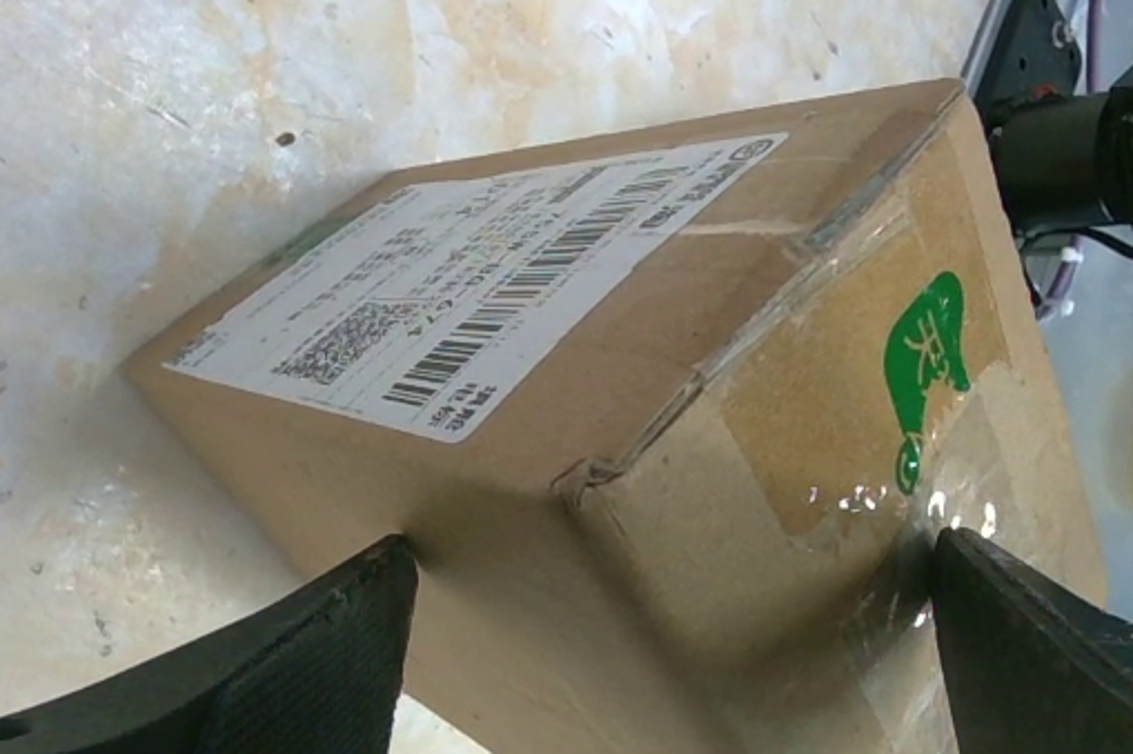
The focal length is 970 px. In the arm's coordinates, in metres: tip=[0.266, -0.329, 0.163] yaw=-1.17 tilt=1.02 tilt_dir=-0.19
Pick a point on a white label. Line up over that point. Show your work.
White label: at (415, 316)
Where the gripper would land: (677, 554)
Offset right in the image: about -0.022 m
Offset up in the image: about 0.036 m
Image right, in the arm's axes = (cos(yaw), sin(yaw)) = (cos(-1.17), sin(-1.17)) = (0.390, -0.921)
Image up, in the arm's axes = (-sin(yaw), cos(yaw)) = (0.921, 0.390)
Move = offset right * image right + offset up * image up = -0.022 * (0.390, -0.921) + 0.036 * (0.921, 0.390) = (0.025, 0.034) m
New position = tip + move = (0.266, -0.329) + (0.025, 0.034) = (0.291, -0.295) m
Length of the move = sqrt(0.025^2 + 0.034^2) = 0.042 m
Lined up before moving (within 0.02 m)? 0.042 >= 0.02, so no
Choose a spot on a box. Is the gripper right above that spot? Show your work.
Box: at (637, 361)
Where the gripper would land: (677, 554)
Offset right in the image: about -0.024 m
Offset up in the image: about 0.030 m
Image right, in the arm's axes = (cos(yaw), sin(yaw)) = (cos(-1.17), sin(-1.17)) = (0.390, -0.921)
Image up, in the arm's axes = (-sin(yaw), cos(yaw)) = (0.921, 0.390)
Move = offset right * image right + offset up * image up = -0.024 * (0.390, -0.921) + 0.030 * (0.921, 0.390) = (0.018, 0.034) m
New position = tip + move = (0.266, -0.329) + (0.018, 0.034) = (0.284, -0.295) m
Length of the move = sqrt(0.018^2 + 0.034^2) = 0.038 m
Lined up (within 0.02 m)? 0.038 >= 0.02, so no
